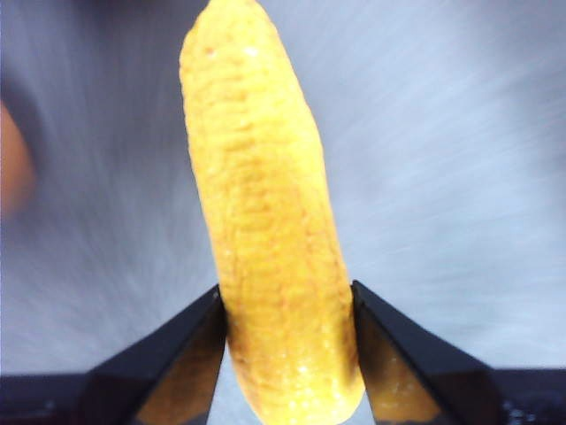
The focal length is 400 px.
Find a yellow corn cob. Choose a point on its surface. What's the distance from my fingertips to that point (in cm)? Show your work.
Where the fingertips would meet: pixel (289, 294), depth: about 13.3 cm
Yellow corn cob: pixel (254, 145), depth: about 10.2 cm
Forward = object depth - fingertip depth = 10.2 - 13.3 = -3.1 cm
Right of the fingertips: about -0.9 cm
Down from the fingertips: about -4.4 cm
Straight-line distance = sqrt(forward^2 + right^2 + down^2) = sqrt((-3.1)^2 + (-0.9)^2 + (-4.4)^2) = 5.5 cm
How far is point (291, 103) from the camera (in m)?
0.107
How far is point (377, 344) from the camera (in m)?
0.096
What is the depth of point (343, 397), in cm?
10.9
